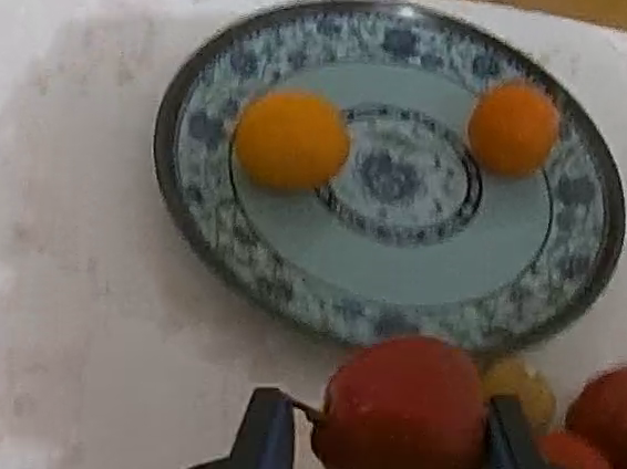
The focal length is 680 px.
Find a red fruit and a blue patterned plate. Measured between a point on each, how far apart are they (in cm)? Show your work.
Red fruit: at (404, 410), depth ≈ 10.7 cm
Blue patterned plate: at (417, 241), depth ≈ 23.8 cm
Difference across the image ≈ 2.8 cm
Depth difference = 23.8 - 10.7 = 13.1 cm
Straight-line distance = √(difference across the image² + depth difference²) = √(2.8² + 13.1²) = 13.4 cm
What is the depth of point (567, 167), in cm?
27.0
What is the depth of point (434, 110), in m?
0.281
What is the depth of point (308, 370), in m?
0.204
